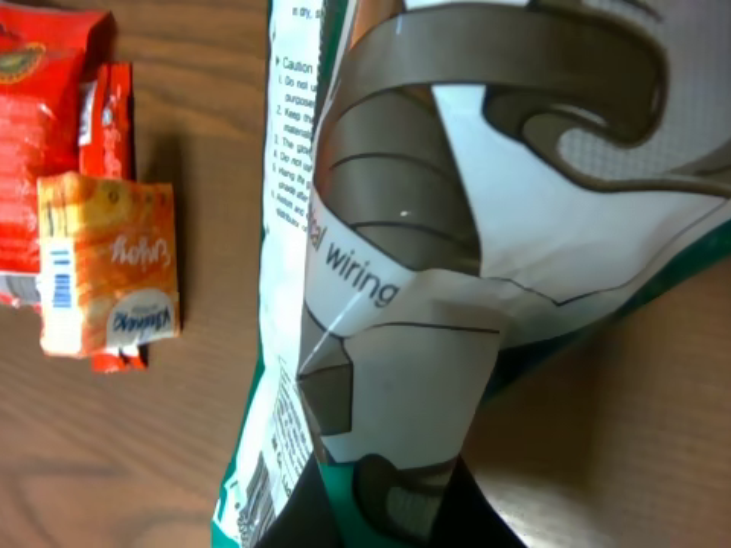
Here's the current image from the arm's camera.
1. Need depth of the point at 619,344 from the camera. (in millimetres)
166 mm
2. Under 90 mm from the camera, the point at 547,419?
No
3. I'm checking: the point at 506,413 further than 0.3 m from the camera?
No
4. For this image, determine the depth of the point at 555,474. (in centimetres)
17.8 cm
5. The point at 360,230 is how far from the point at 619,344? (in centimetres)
13.9 cm
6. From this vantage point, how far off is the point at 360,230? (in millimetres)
62 mm
